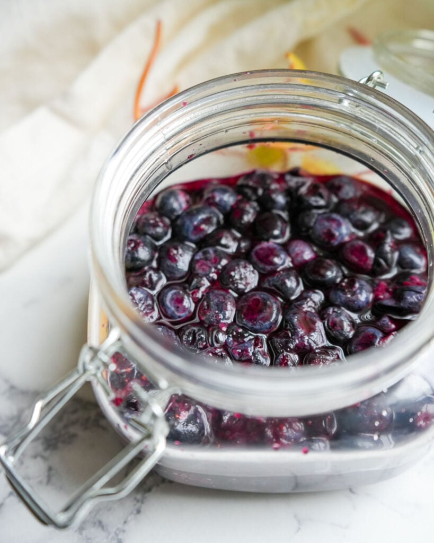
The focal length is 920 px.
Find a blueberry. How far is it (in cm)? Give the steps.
Position in the image: (366, 415)
Edge pixels: (339, 423), (391, 410)
Size in pixels = sqrt((391 - 339)**2 + (423 - 410)**2) = 54 px
Real size ~ 1.4 cm
Distance from the camera = focal length * real size / size in pixels = 920 * 1.4 / 54 = 23.9 cm
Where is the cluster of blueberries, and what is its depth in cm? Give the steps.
Position in the image: (273, 287)
Edge pixels: (139, 311), (425, 258)
Size in pixels = sqrt((425 - 139)**2 + (311 - 258)**2) = 291 px
Real size ~ 8.2 cm
Distance from the camera = focal length * real size / size in pixels = 920 * 8.2 / 291 = 25.9 cm
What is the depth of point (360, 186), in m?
0.286
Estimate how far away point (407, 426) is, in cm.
24.2
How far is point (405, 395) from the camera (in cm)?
24.3
